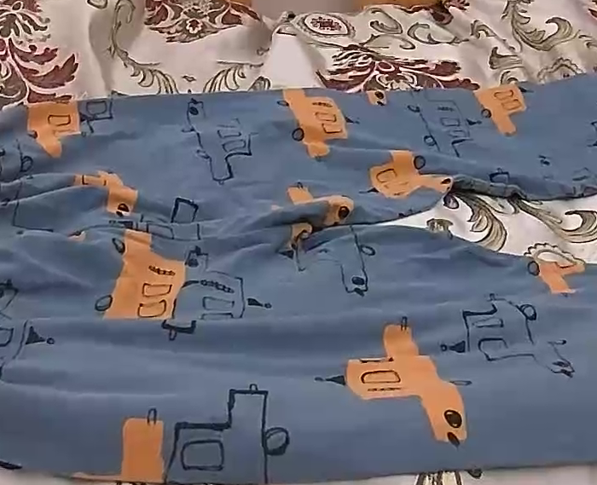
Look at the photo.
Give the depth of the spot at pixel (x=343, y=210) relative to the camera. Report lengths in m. 0.399 m
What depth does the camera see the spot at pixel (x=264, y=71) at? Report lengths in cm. 58.0 cm
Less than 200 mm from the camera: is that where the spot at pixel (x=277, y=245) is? nope
